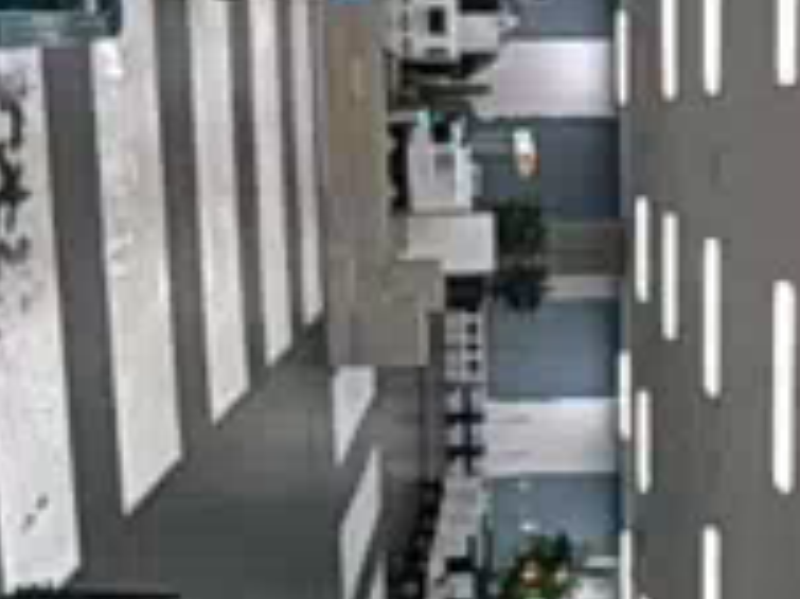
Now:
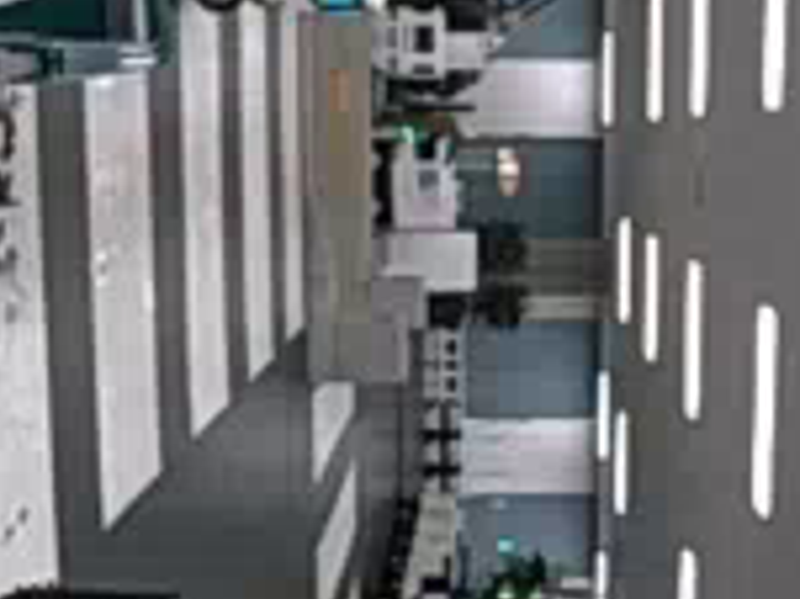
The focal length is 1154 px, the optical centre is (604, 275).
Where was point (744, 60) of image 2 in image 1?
[757, 36]
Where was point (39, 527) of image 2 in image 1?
[59, 514]
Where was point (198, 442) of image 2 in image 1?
[218, 427]
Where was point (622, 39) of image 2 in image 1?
[636, 18]
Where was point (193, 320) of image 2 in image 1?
[210, 307]
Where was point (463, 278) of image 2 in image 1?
[482, 260]
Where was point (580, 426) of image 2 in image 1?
[601, 406]
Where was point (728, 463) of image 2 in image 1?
[750, 441]
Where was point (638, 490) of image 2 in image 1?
[661, 468]
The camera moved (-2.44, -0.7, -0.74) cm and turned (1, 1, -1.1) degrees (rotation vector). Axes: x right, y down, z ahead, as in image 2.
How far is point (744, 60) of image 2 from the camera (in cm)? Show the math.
In image 1: (757, 36)
Lens distortion: small
Corrected for the turn = (757, 36) rotated by (-1, -1, 1.1) degrees = (740, 60)
Shift in x = 740 - 744 = -4 px, too small to triangulate
Estimated depth ~ 731.5 cm
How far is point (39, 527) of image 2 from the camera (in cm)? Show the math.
In image 1: (59, 514)
Lens distortion: small
Corrected for the turn = (59, 514) rotated by (-1, -1, 1.1) degrees = (27, 526)
Shift in x = 27 - 39 = -12 px
Pixels from centre = 27 - 604 = -577 px
Depth = (focal length * move right - pixels from centre * move ahead) / shift = (1154 * (-2.44) - (-577) * (-0.74)) / (-12) = (-2815.76 - 426.98) / (-12) = -3242.74 / (-12) = 270.2 cm
